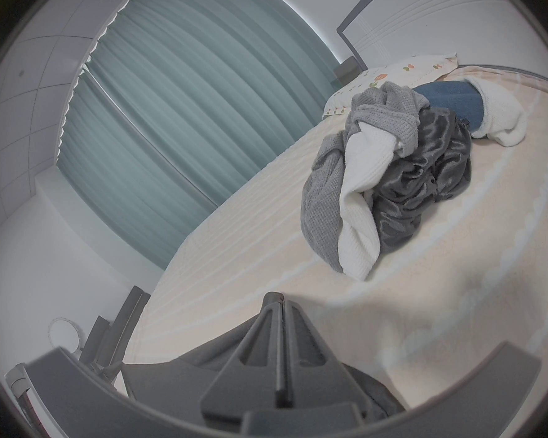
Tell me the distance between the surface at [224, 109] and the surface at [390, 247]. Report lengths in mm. It comes to 1514 mm.
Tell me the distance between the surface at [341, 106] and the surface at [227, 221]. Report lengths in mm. It comes to 789 mm.
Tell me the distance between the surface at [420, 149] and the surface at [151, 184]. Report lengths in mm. It comes to 2101 mm.
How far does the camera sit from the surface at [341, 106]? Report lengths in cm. It's 66.0 cm away.
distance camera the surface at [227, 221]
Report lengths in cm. The surface at [227, 221] sits about 72.2 cm away.
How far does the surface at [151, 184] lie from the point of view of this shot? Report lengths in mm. That's 1531 mm.
